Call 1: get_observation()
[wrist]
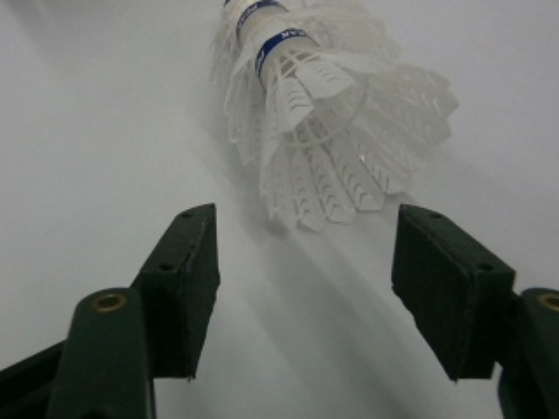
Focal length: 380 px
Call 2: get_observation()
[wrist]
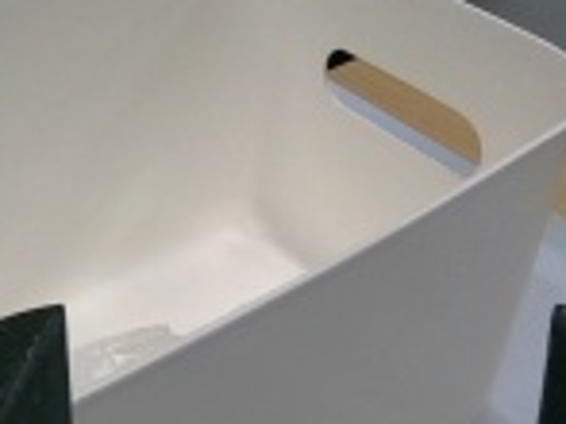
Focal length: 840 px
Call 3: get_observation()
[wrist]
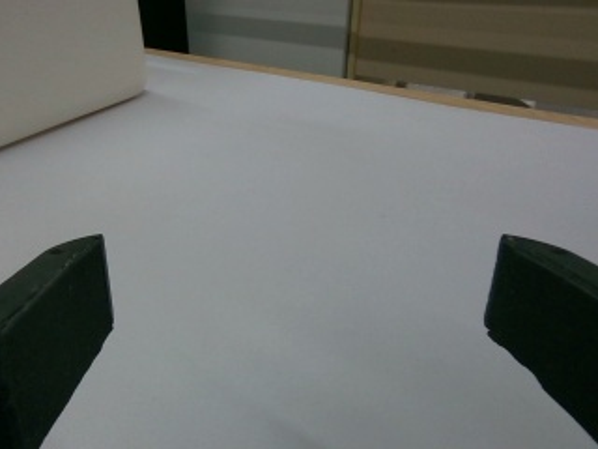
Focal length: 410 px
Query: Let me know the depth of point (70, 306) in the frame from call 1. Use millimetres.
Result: 122mm.
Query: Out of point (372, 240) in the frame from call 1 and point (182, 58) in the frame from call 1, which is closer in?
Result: Point (372, 240) in the frame from call 1.
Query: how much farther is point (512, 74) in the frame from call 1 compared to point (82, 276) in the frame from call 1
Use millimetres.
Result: 57mm.
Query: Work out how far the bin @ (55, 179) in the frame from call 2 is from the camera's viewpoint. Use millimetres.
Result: 348mm.
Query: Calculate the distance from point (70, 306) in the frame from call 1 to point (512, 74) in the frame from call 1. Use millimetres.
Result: 214mm.
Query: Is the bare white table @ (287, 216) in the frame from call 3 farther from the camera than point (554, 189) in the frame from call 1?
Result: Yes.
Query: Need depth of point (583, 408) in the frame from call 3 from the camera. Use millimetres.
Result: 73mm.
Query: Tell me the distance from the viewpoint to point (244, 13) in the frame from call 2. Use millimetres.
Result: 358mm.
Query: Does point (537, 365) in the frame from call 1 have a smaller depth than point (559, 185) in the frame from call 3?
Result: Yes.
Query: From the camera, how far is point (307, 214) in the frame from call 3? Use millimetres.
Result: 259mm.
